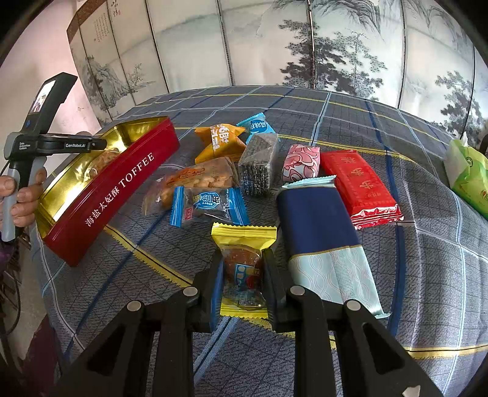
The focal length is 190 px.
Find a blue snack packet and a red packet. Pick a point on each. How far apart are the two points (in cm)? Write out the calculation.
Blue snack packet: pixel (192, 203), depth ≈ 14.9 cm
Red packet: pixel (370, 204), depth ≈ 13.2 cm
Offset in the image plane ≈ 14.8 cm
Depth offset = 14.9 - 13.2 = 1.7 cm
Total distance = sqrt(offset in the image plane^2 + depth offset^2) = sqrt(14.8^2 + 1.7^2) = 14.9 cm
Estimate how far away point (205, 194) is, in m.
0.152
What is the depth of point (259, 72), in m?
0.850
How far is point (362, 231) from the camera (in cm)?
13.1
